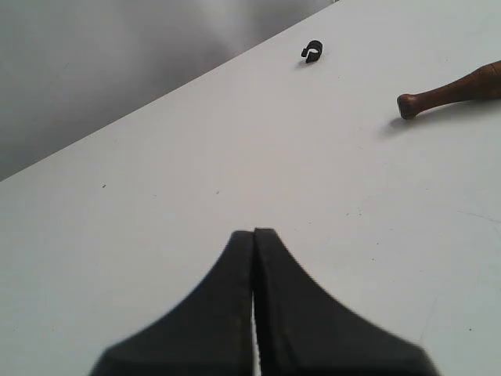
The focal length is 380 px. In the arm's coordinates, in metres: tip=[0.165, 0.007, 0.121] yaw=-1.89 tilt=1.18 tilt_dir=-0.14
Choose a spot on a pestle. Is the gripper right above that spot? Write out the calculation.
Pestle: at (450, 92)
Spot straight below the gripper: below the picture
Offset right in the picture ≈ 0.125 m
Offset up in the picture ≈ 0.219 m
Picture right, in the arm's axes = (cos(yaw), sin(yaw)) = (cos(-1.89), sin(-1.89)) = (-0.314, -0.949)
Picture up, in the arm's axes = (-sin(yaw), cos(yaw)) = (0.949, -0.314)
Move = offset right × picture right + offset up × picture up = 0.125 × (-0.314, -0.949) + 0.219 × (0.949, -0.314) = (0.169, -0.187) m
Goal = tip + move = (0.165, 0.007) + (0.169, -0.187) = (0.334, -0.180) m
Distance to move = √(0.169² + (-0.187)²) = 0.252 m
Lined up (within 0.02 m)? 0.252 ≥ 0.02, so no
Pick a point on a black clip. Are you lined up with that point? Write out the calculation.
Black clip: at (312, 52)
Spot straight below the gripper: below the picture
Offset right in the picture ≈ 0.017 m
Offset up in the picture ≈ 0.416 m
Picture right, in the arm's axes = (cos(yaw), sin(yaw)) = (cos(-1.89), sin(-1.89)) = (-0.314, -0.949)
Picture up, in the arm's axes = (-sin(yaw), cos(yaw)) = (0.949, -0.314)
Move = offset right × picture right + offset up × picture up = 0.017 × (-0.314, -0.949) + 0.416 × (0.949, -0.314) = (0.389, -0.147) m
Goal = tip + move = (0.165, 0.007) + (0.389, -0.147) = (0.554, -0.140) m
Distance to move = √(0.389² + (-0.147)²) = 0.416 m
Lined up (within 0.02 m)? 0.416 ≥ 0.02, so no
